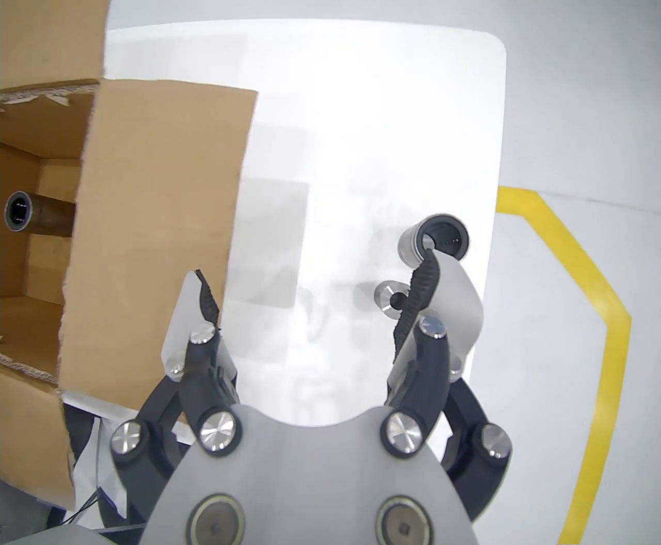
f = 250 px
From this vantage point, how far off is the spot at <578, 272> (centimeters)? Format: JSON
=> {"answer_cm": 79.1}
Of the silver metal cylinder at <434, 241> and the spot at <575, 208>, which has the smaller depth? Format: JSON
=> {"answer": "silver metal cylinder at <434, 241>"}
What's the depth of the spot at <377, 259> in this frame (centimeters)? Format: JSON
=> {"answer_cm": 29.9}
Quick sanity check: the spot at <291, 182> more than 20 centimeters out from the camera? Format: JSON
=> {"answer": true}
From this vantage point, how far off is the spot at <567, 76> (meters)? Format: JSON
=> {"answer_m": 0.855}
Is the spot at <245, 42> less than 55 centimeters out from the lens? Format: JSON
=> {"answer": true}
